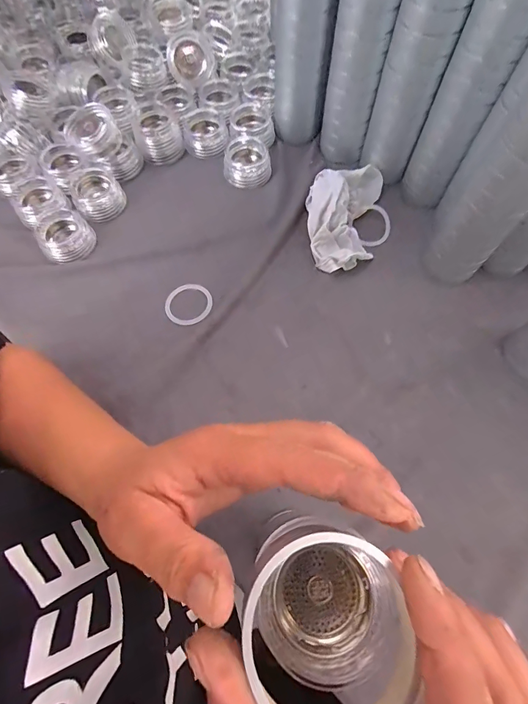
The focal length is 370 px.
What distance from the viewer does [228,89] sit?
540 mm

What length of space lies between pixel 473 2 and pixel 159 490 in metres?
0.447

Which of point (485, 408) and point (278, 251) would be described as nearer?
point (485, 408)

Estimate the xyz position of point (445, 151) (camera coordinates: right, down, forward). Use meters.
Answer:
(0.202, -0.223, 0.417)

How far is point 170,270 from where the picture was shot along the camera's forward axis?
460mm

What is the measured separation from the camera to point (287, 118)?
0.517 meters

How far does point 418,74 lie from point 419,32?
0.033 meters

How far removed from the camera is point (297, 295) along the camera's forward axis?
44.2 centimetres

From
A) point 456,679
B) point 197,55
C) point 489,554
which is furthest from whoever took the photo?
point 197,55

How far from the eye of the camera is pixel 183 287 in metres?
0.451

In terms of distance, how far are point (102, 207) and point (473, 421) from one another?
495mm

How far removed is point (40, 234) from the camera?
45.1 cm

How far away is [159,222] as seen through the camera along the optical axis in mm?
493

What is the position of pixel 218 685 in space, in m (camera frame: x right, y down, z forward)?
(-0.015, 0.110, 0.123)

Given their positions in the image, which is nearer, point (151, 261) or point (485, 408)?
point (485, 408)

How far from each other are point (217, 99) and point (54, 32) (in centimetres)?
27.2

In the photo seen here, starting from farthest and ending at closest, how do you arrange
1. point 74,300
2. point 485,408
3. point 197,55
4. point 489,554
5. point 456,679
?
point 197,55, point 74,300, point 485,408, point 489,554, point 456,679

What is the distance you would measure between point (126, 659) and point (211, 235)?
41.6 centimetres

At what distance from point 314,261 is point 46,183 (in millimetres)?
353

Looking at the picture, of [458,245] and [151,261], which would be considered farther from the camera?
[151,261]

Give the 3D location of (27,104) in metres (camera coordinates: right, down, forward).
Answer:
(-0.306, -0.320, 0.485)

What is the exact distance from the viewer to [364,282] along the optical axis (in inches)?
17.75

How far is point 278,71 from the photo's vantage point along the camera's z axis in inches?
18.25
